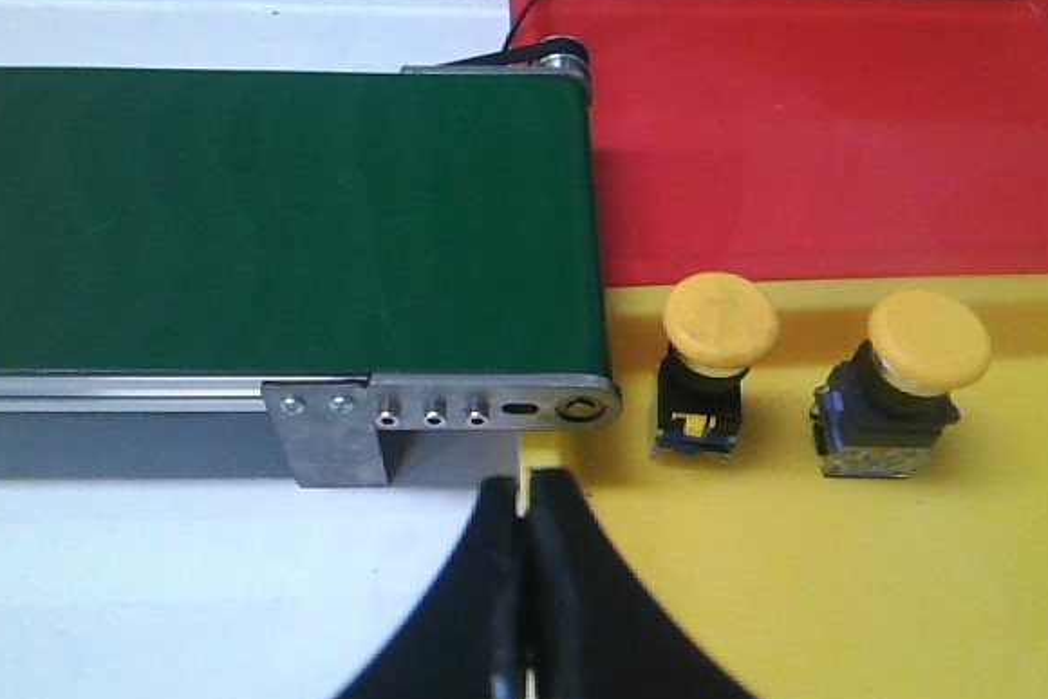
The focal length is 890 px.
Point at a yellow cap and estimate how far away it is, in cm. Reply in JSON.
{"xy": [926, 335], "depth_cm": 28.5}
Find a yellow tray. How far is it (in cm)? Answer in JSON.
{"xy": [917, 615], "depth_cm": 30.4}
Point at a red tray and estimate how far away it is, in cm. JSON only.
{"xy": [828, 103], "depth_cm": 46.8}
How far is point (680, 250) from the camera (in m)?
0.405
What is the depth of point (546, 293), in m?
0.301
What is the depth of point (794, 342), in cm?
36.0
